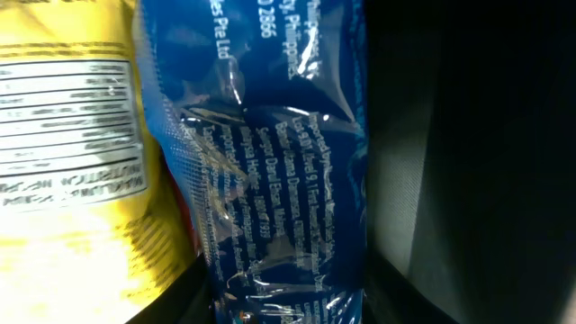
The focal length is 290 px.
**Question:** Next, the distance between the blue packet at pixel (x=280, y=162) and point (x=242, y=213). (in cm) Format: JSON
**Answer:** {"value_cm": 1.5}

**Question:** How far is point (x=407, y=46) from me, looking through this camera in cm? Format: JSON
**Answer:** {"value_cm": 11.0}

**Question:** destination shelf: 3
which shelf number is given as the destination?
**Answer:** the destination is shelf 3.

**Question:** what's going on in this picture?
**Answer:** a close-up of a shiny blue packet with small white print between dark gripper fingers, next to a yellow packet with a white label panel.

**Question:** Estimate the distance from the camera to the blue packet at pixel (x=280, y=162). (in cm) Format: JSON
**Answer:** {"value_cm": 6.7}

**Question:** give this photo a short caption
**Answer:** gripper holding a blue snack-style packet

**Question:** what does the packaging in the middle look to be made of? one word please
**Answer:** plastic

